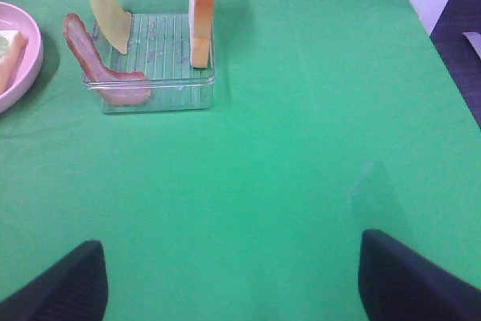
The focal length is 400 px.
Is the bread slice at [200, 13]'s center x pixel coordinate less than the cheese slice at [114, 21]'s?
no
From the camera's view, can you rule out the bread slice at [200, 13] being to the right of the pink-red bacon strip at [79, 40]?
no
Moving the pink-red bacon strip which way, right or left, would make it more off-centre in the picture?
left
